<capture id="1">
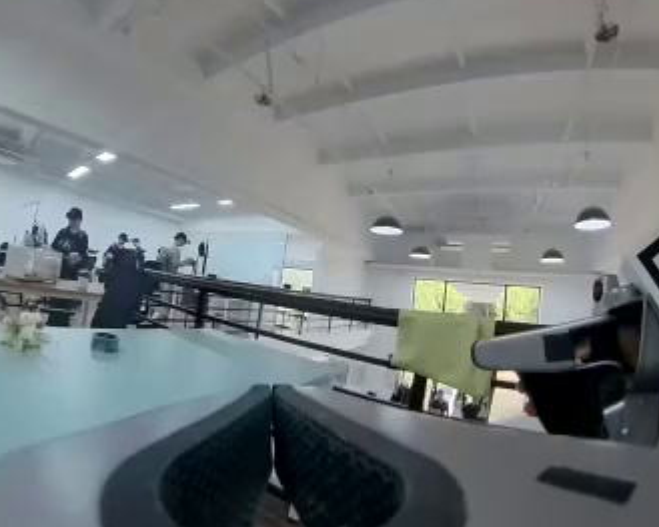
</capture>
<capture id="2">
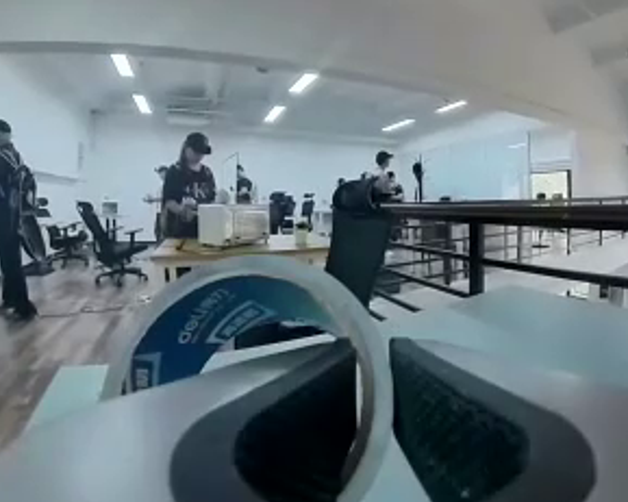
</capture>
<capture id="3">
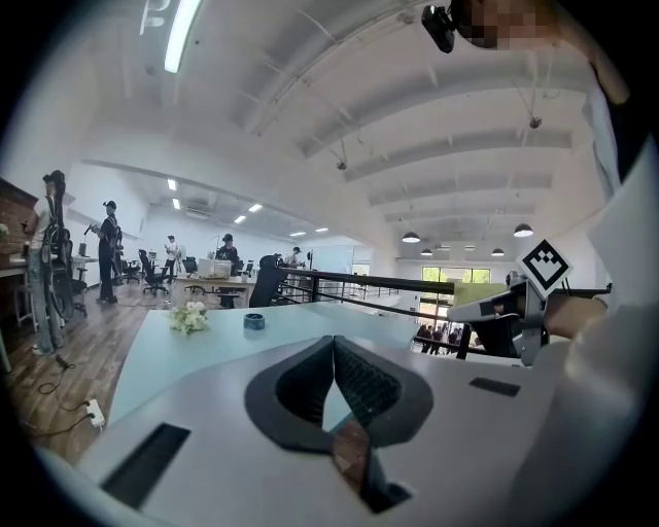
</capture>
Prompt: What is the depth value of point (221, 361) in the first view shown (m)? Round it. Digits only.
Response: 1.0

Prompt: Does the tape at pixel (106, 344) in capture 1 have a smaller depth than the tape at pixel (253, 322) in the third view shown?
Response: nope

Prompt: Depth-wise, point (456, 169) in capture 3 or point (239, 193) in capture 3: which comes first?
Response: point (239, 193) in capture 3

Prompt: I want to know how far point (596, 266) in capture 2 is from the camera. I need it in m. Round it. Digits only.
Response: 4.1

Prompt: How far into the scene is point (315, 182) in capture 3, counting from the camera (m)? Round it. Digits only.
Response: 3.4

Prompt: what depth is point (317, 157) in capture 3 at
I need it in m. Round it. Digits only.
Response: 3.2

